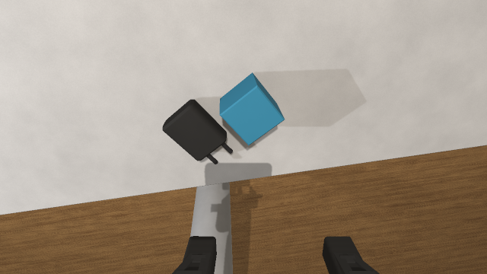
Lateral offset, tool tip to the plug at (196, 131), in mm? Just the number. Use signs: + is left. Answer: 51
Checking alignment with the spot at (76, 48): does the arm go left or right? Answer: left
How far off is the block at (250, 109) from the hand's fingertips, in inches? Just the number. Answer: 4.8
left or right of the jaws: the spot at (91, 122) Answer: left
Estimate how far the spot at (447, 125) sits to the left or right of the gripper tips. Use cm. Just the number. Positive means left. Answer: -19.8
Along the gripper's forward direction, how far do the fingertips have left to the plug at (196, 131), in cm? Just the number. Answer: 13.7
